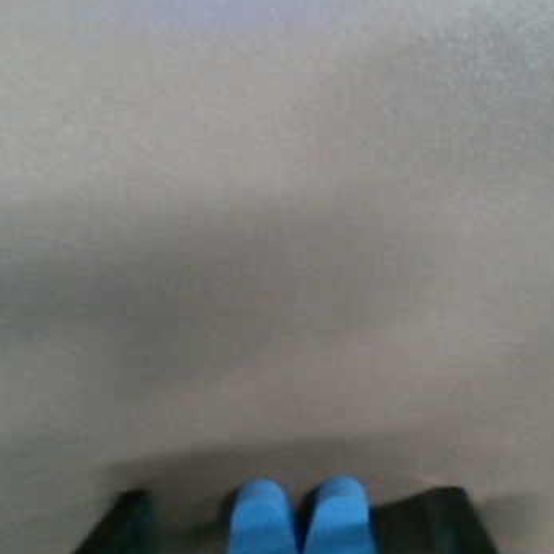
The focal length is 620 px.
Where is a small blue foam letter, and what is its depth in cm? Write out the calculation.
Location: (262, 533)
Opposite edges: (228, 549), (372, 543)
Size in the image = √((372 - 228)² + (549 - 543)²) = 144 px
Real size ≈ 3.4 cm
Depth = focal length · real size / size in the image = 620 · 3.4 / 144 = 14.6 cm
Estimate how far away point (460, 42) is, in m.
0.126
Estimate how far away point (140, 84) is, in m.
0.128
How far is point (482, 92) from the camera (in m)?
0.128
